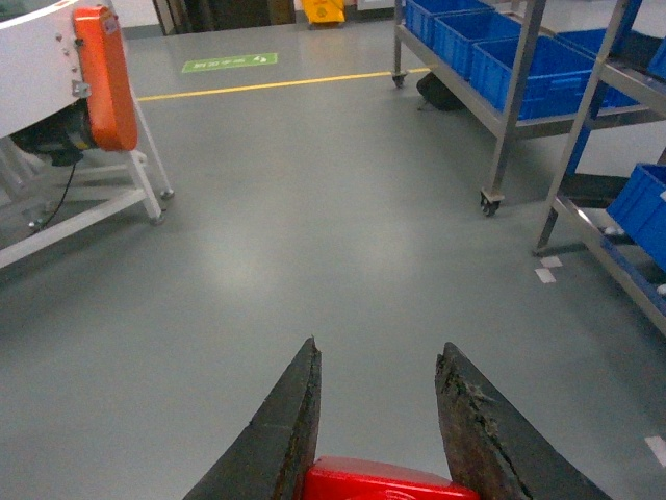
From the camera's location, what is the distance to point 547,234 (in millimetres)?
1463

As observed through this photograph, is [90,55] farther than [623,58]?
Yes

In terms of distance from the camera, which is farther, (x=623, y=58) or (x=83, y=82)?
(x=83, y=82)

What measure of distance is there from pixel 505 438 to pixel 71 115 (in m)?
1.646

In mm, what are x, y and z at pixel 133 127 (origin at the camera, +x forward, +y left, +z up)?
(1477, 733, 472)

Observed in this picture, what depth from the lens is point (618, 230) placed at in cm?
123.3

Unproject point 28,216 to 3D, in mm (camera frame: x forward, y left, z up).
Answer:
(1801, 1350, 192)

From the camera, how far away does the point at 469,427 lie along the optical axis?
0.251 ft

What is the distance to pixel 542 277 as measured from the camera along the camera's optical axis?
1.445 meters

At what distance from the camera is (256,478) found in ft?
0.202

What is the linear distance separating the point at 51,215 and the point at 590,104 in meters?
2.050

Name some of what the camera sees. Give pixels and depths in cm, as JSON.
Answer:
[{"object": "red block", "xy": [380, 482], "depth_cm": 7.8}]

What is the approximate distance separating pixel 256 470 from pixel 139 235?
1.888 m

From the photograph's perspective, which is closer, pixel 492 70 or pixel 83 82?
pixel 83 82

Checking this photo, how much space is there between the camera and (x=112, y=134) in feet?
4.496

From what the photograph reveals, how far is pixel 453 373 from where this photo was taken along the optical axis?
0.279 ft

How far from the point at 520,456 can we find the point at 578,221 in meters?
1.384

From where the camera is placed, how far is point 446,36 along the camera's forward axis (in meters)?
1.921
